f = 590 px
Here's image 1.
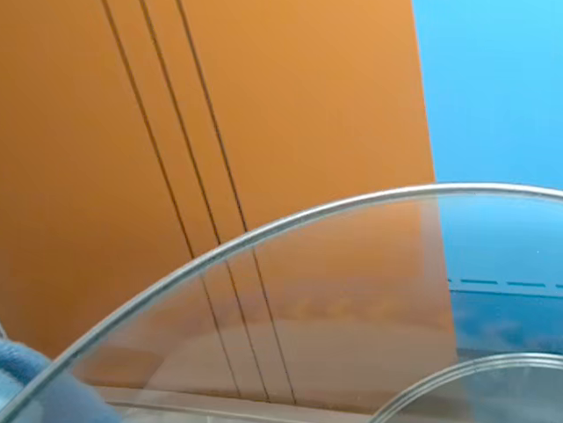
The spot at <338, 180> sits 54.2 cm from the camera.
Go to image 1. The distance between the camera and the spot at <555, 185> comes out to 44.1 cm.
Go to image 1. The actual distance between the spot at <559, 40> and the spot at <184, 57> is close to 32.2 cm.
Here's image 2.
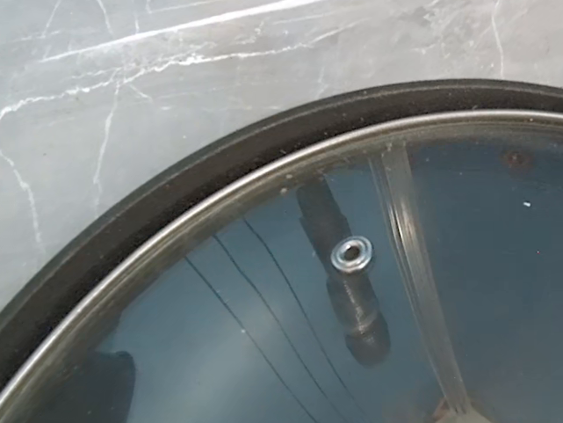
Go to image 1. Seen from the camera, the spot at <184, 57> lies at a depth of 56.2 cm.
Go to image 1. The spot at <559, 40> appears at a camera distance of 39.1 cm.
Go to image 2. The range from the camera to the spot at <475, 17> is 20.4 cm.
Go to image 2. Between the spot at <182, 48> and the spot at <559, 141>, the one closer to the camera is the spot at <559, 141>.
